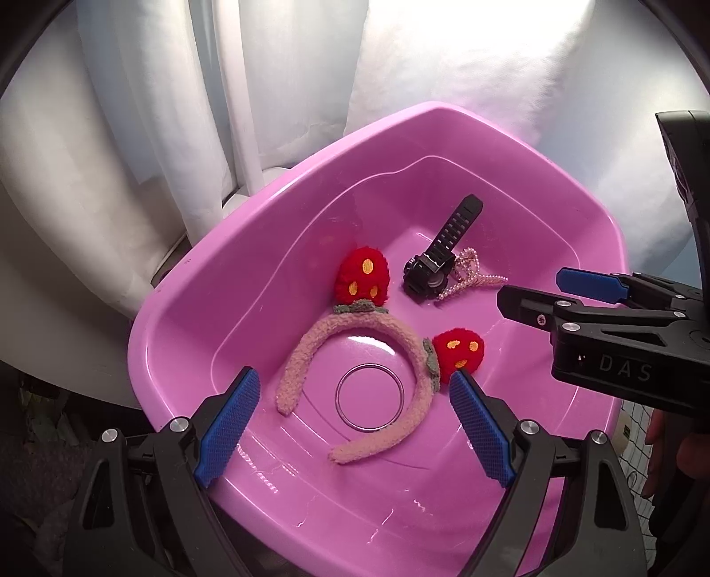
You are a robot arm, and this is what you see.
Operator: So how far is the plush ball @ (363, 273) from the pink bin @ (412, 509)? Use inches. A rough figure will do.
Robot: ~10in
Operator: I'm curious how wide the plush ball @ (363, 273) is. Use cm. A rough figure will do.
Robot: ~5cm
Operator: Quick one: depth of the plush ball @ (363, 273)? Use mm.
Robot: ~267mm
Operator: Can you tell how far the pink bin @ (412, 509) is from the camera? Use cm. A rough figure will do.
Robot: ~21cm
